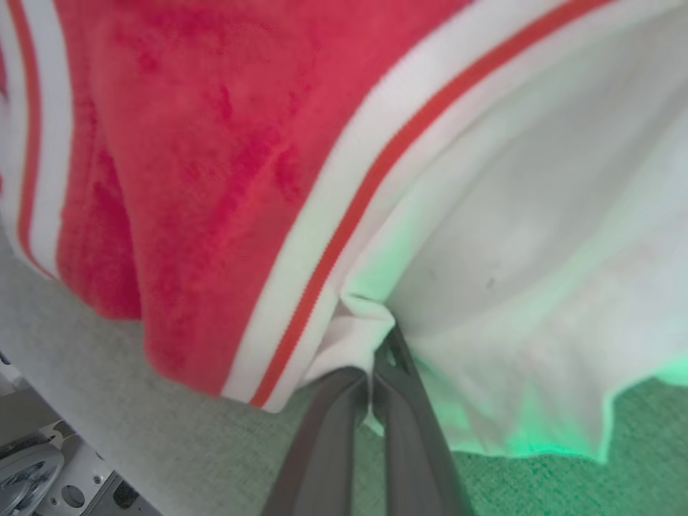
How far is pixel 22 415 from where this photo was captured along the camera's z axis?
26.9 cm

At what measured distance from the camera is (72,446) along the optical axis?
30.4cm

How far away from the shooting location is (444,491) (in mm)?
53

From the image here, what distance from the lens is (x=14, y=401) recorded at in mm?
273

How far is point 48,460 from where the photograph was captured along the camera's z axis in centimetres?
27.7
